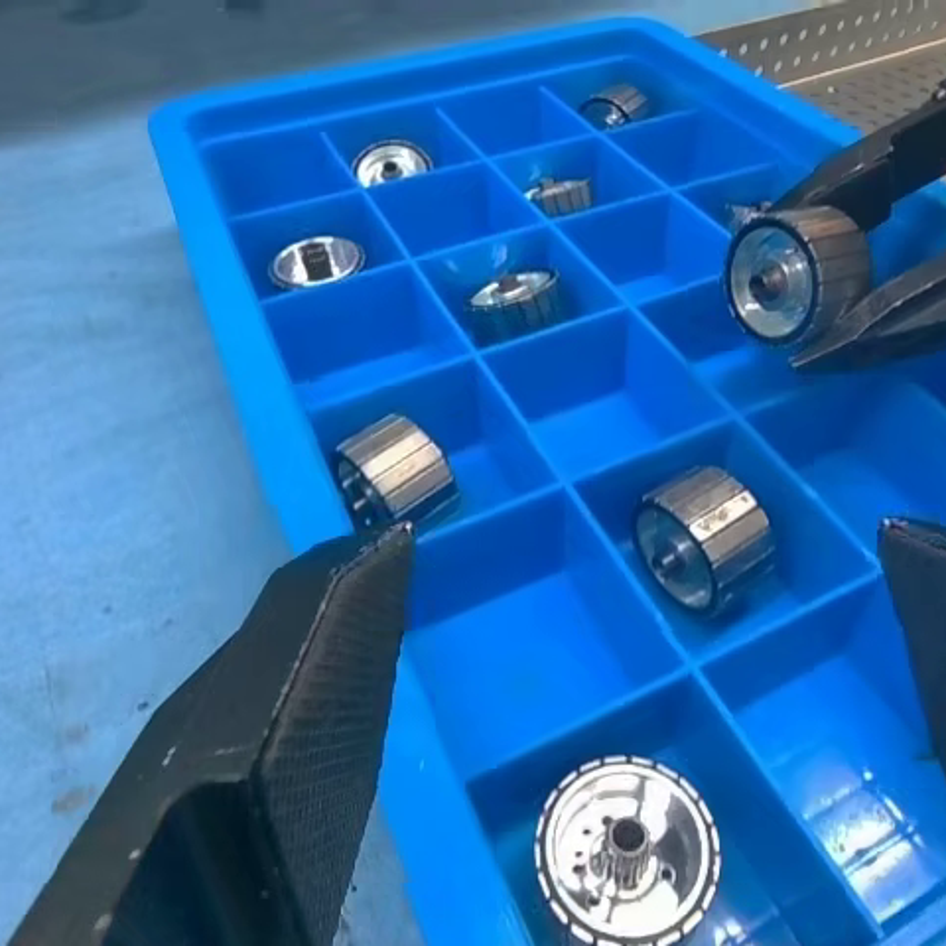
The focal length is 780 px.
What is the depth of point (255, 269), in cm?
28.5
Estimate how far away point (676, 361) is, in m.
0.238
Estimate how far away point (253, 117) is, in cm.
30.7
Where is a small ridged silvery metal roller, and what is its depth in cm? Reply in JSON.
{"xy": [704, 531], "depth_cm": 19.8}
